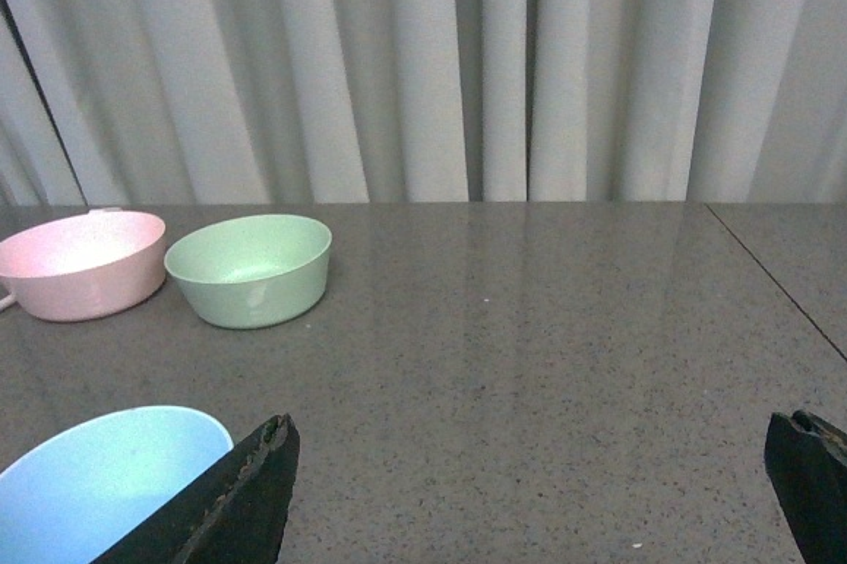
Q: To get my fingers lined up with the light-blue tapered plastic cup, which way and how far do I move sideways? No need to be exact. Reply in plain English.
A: Maybe 6 inches to the left.
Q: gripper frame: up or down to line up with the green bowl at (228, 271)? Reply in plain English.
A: Go down.
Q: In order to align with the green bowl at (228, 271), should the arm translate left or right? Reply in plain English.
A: I'm going with left.
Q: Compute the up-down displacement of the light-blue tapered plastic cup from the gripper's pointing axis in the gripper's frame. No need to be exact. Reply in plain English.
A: 4 inches down.
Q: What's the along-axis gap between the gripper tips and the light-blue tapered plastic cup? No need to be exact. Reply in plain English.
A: 3 inches in the pointing direction.
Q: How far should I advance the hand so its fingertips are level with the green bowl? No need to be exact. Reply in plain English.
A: That'd be 13 inches.
